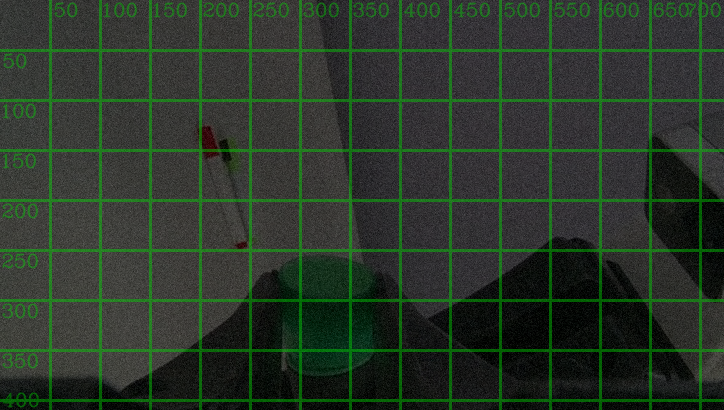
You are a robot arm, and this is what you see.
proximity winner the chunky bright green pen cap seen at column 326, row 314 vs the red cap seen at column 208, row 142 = the chunky bright green pen cap
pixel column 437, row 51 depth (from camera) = 72cm
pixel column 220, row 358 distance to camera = 9cm
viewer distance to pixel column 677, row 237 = 17cm
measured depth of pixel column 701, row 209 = 15cm
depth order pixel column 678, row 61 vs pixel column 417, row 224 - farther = pixel column 417, row 224
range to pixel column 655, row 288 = 17cm
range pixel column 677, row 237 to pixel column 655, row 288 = 2cm
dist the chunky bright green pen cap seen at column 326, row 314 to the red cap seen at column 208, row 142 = 40cm
